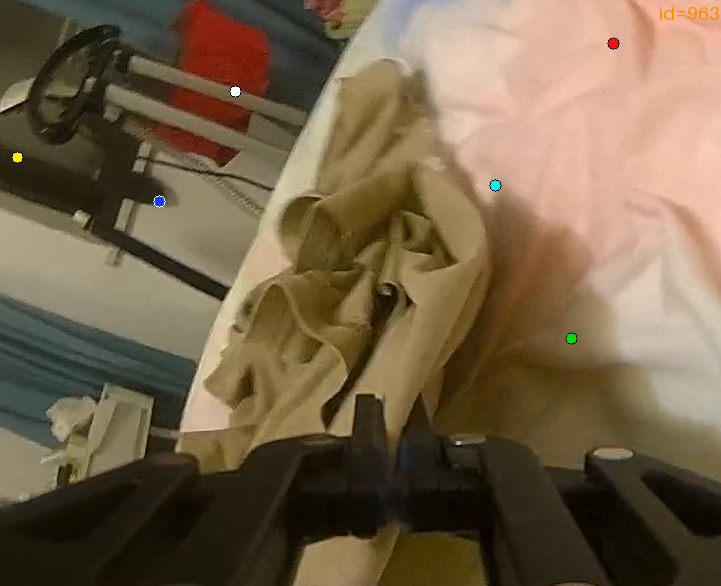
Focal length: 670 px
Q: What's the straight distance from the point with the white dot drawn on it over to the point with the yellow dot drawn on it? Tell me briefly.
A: Looks like 99.9 centimetres.
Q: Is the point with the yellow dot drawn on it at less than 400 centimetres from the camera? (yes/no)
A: Yes.
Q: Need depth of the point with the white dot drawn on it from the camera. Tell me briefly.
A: 127.3 centimetres.
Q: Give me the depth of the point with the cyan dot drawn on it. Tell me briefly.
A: The depth is 29.2 centimetres.
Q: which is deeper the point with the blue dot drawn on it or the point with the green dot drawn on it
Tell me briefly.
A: That's the point with the blue dot drawn on it.
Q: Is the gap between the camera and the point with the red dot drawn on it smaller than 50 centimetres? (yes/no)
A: Yes.
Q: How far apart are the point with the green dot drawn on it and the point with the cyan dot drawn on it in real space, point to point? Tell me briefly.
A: Around 10.5 centimetres.
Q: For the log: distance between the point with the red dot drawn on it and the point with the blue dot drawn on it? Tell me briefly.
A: Best guess: 172.9 centimetres.
